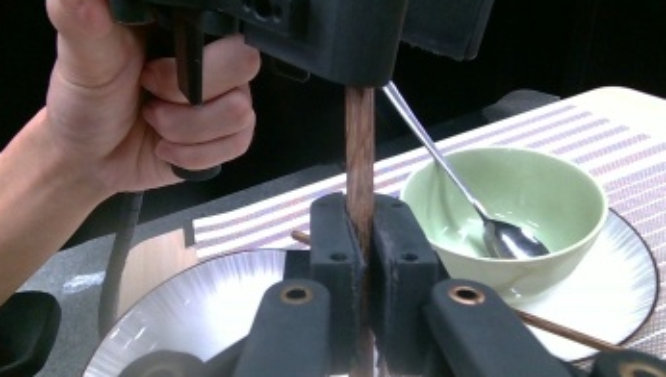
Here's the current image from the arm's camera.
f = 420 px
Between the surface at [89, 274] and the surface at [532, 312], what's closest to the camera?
The surface at [532, 312] is the nearer one.
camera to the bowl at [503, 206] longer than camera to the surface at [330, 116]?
No
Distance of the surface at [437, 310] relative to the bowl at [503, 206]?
It comes to 270 mm.
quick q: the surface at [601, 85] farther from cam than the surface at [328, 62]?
Yes
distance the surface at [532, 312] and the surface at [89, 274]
Approximately 1508 mm.
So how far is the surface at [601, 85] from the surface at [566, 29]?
Best guess: 220 mm.
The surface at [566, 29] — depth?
1431 mm from the camera.
